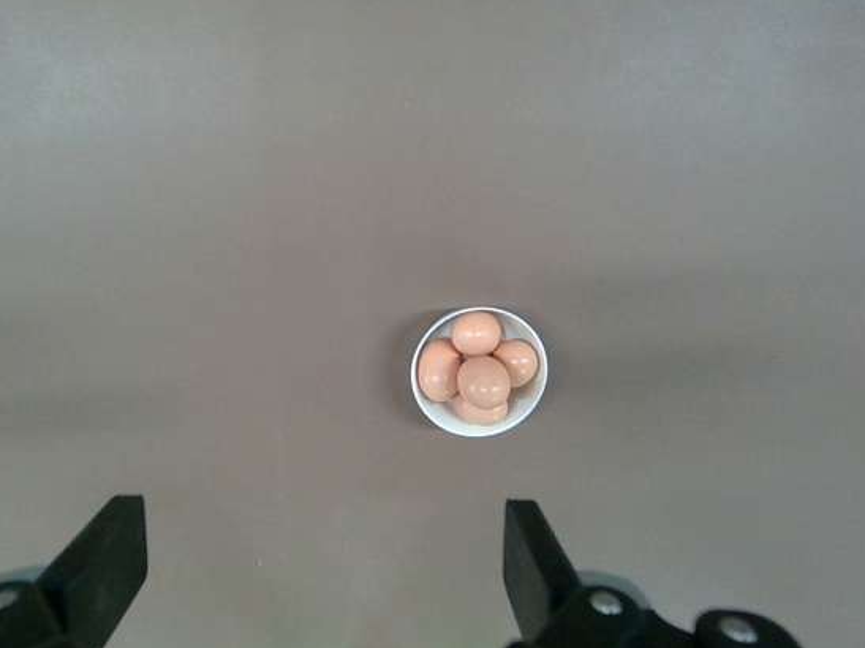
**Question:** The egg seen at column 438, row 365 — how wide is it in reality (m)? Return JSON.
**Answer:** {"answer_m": 0.034}

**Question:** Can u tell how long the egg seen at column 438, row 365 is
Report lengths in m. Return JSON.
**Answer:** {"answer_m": 0.055}

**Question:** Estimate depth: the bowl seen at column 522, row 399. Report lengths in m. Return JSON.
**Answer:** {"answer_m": 0.540}

